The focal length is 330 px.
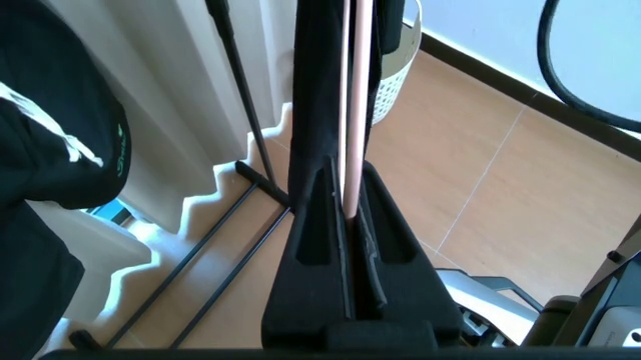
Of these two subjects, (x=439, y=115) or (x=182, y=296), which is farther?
(x=439, y=115)

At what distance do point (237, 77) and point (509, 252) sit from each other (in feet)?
3.433

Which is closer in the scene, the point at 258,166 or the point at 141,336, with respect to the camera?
the point at 141,336

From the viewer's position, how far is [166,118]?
0.867m

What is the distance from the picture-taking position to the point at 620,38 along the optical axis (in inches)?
41.48

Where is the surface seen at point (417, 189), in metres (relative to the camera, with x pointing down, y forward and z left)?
(0.040, 1.228, -0.368)

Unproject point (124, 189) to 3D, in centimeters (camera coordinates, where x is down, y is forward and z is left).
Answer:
(2.7, 82.4, 49.5)

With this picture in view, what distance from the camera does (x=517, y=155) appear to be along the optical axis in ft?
4.234

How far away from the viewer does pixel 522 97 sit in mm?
1387

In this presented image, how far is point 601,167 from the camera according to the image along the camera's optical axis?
4.142 feet

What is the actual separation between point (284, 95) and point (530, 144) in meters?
1.013

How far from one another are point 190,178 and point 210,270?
32.6 cm

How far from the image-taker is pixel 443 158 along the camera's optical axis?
128.7 centimetres

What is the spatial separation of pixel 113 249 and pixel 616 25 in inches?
67.07

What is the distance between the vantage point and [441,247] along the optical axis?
3.716 ft

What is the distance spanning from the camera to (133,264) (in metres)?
1.078

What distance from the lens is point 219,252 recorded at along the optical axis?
115.4 cm

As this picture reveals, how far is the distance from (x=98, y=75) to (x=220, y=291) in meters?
0.762

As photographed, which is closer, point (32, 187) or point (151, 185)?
point (32, 187)

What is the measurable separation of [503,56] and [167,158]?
1.345 meters

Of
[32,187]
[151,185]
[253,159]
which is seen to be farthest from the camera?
[253,159]

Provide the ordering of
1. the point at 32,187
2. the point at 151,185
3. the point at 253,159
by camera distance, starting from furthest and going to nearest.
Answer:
the point at 253,159 > the point at 151,185 > the point at 32,187

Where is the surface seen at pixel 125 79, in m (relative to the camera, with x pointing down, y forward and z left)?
(-0.209, 0.681, 0.407)
